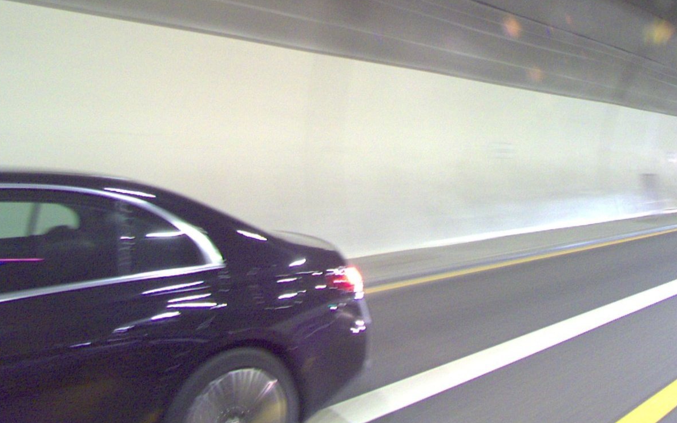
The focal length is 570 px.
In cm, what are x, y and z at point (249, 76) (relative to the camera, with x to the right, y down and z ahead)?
(-121, -174, 746)

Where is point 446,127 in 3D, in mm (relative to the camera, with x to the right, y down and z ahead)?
(2001, -1524, 10514)

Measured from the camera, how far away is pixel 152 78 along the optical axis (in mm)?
6606

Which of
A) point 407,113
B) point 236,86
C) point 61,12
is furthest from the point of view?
point 407,113

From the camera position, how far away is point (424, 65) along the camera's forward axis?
9.63m

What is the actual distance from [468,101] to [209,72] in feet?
18.2

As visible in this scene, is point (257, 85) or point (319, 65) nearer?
point (257, 85)

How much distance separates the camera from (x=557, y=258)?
9.19 meters

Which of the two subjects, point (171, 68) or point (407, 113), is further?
point (407, 113)

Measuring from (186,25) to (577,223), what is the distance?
10.6 metres

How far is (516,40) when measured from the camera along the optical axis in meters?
10.9

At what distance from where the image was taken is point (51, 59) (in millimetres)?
5829

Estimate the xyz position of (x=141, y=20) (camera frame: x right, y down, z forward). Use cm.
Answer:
(-227, -211, 629)

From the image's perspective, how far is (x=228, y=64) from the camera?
23.7 feet

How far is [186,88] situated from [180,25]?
0.75 meters

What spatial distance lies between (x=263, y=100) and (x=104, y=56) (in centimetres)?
222

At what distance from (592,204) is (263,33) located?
408 inches

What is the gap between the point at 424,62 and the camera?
31.4ft

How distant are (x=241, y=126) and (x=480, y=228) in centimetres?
556

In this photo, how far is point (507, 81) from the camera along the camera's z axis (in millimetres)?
11389

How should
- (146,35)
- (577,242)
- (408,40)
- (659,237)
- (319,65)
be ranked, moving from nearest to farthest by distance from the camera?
1. (146,35)
2. (319,65)
3. (408,40)
4. (577,242)
5. (659,237)

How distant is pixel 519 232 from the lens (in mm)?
11943

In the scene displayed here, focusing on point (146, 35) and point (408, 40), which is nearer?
point (146, 35)
